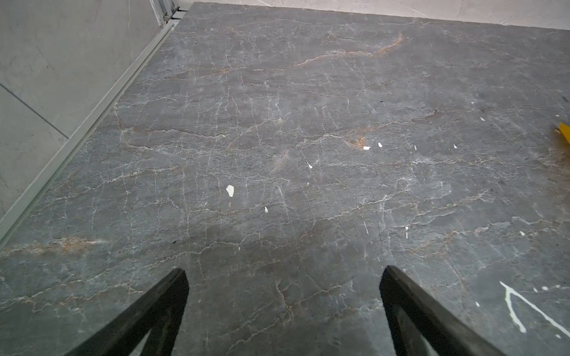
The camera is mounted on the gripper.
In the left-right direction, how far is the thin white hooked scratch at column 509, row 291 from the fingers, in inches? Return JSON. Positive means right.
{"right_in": 5.8}
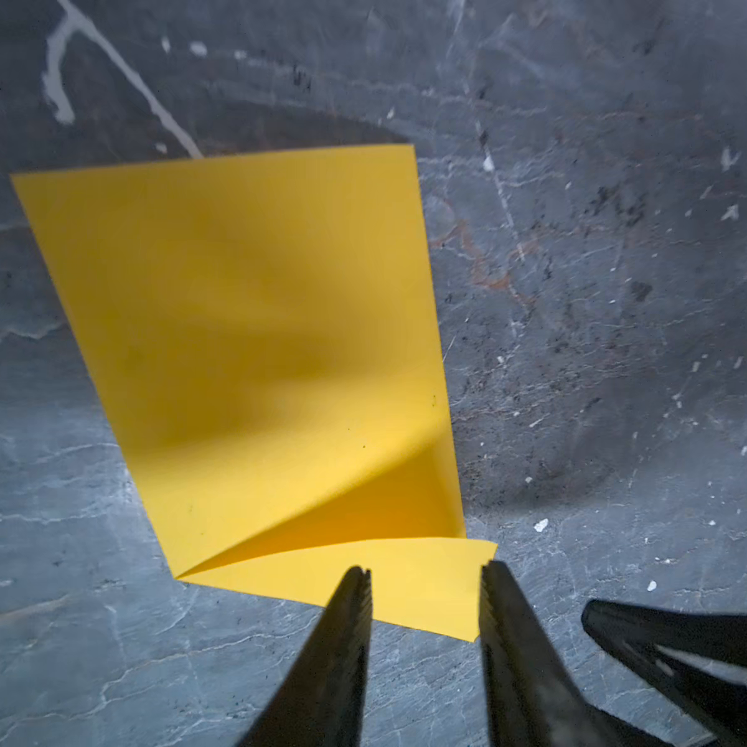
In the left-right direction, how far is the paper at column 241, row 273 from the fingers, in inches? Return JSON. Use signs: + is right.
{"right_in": -2.0}
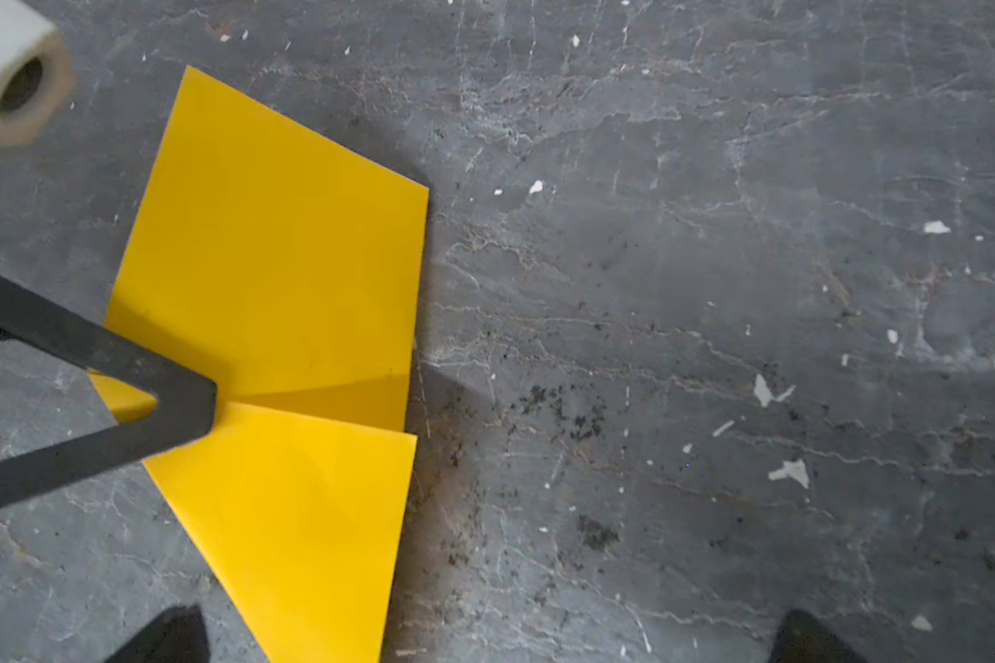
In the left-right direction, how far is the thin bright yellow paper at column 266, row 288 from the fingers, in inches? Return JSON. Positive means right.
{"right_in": -2.9}
